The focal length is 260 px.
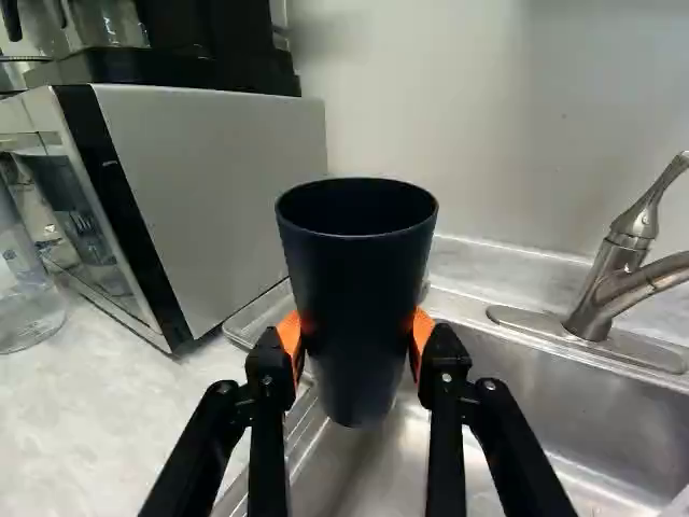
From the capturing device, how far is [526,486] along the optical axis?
8.1 centimetres

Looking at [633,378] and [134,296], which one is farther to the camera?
[633,378]

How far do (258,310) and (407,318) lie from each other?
1.199 feet

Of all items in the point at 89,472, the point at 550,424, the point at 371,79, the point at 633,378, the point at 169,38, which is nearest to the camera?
the point at 89,472

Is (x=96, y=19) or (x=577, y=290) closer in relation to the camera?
(x=96, y=19)

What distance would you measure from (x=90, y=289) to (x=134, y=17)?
38.9cm

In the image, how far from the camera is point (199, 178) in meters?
0.30

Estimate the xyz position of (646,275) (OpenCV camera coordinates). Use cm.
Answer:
(32.5, 0.5, 27.6)

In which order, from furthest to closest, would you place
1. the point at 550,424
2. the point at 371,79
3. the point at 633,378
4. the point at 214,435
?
1. the point at 371,79
2. the point at 550,424
3. the point at 633,378
4. the point at 214,435

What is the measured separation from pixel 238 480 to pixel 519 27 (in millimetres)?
646

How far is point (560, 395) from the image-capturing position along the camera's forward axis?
385 mm

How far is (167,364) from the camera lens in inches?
13.95

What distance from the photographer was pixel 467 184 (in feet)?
1.53

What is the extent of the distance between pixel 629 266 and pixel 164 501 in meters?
0.47

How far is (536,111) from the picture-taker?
37.9cm

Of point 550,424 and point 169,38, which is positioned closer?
point 169,38

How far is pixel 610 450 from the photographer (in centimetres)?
37.0

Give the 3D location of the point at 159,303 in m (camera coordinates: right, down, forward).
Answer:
(-0.227, 0.038, 0.298)

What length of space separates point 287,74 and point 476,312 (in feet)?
1.67

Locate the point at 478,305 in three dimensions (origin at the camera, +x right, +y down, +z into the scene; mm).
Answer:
(225, 64, 465)

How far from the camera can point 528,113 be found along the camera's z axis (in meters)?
0.39

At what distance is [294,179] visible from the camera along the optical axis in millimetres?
443

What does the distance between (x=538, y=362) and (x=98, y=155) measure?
0.58 meters
